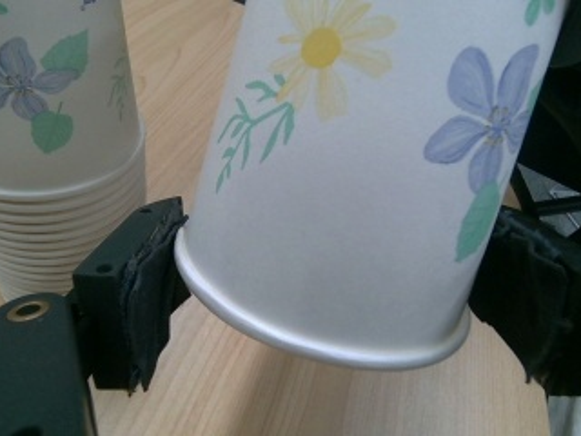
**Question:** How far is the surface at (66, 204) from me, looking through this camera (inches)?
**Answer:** Somewhere near 5.2 in.

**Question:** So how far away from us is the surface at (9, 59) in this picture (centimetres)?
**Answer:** Approximately 9.6 cm.

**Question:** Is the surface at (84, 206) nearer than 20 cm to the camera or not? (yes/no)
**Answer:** yes

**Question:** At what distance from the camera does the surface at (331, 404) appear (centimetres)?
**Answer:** Depth: 20.0 cm.

